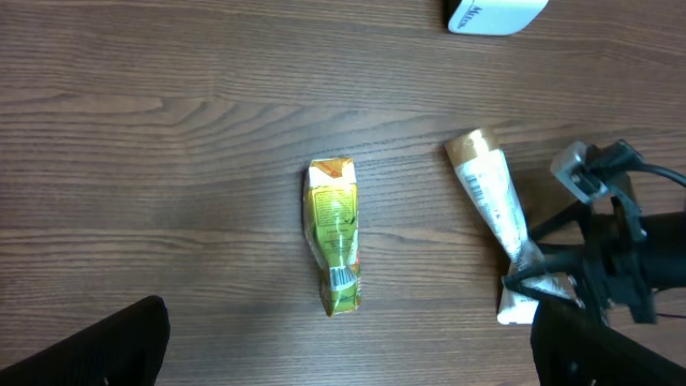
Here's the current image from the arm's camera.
[request] Depth of the surface at (591, 128) from the viewer? (Unit: metres)
[reply] 0.40m
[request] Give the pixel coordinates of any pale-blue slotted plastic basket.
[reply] can't see any pale-blue slotted plastic basket
[request] the depth at the surface at (233, 50)? (Unit: metres)
[reply] 0.34m
[request] How far into the scene is the tube seen at (491, 190), counting from the camera? (Unit: metres)
[reply] 0.32m
